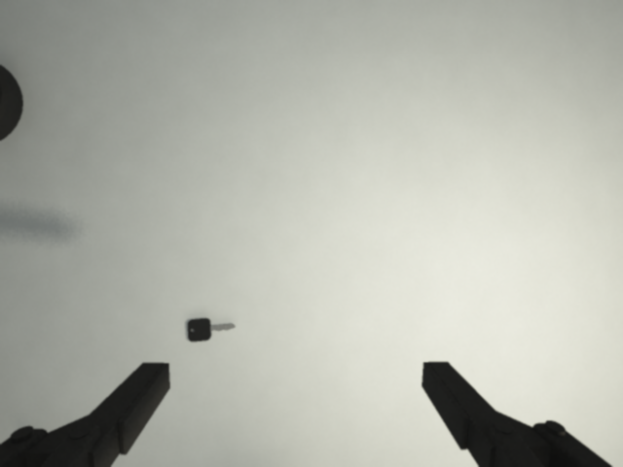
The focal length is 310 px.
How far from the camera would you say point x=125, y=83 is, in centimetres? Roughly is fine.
31
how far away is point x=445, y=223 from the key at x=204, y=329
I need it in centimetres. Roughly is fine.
28
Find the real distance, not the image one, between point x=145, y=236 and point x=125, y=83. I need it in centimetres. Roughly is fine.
16
